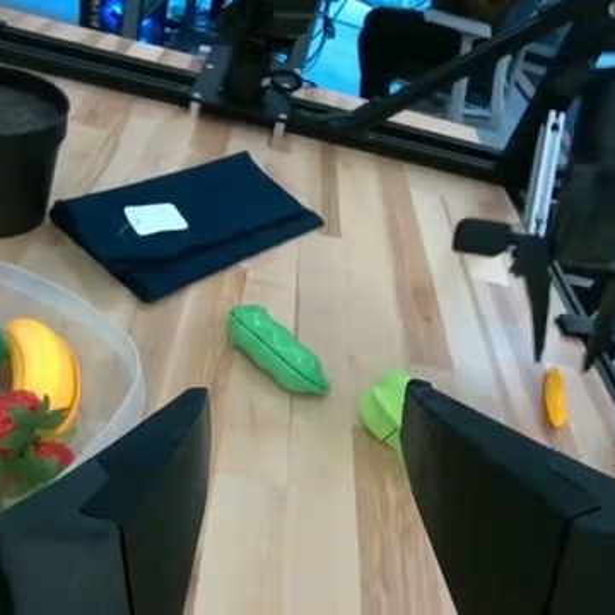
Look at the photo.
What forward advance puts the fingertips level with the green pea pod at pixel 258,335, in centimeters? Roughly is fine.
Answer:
Around 26 centimeters to go.
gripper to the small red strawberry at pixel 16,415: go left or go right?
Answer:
My answer: left.
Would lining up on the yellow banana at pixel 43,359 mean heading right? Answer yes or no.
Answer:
no
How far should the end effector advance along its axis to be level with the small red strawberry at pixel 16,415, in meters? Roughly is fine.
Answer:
The small red strawberry at pixel 16,415: 0.13 meters.
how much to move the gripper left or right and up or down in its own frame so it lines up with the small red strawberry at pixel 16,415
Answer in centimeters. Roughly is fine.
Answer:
Go 12 centimeters to the left and 8 centimeters down.
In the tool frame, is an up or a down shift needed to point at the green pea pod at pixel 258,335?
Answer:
In the gripper's own frame, pointing straight at the green pea pod at pixel 258,335 requires the gripper to move down.
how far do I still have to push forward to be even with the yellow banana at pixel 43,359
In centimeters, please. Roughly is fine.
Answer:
Around 19 centimeters to go.
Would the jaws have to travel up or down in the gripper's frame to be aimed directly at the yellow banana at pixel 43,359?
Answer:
In the end effector's frame, the vertical direction toward the yellow banana at pixel 43,359 is down.
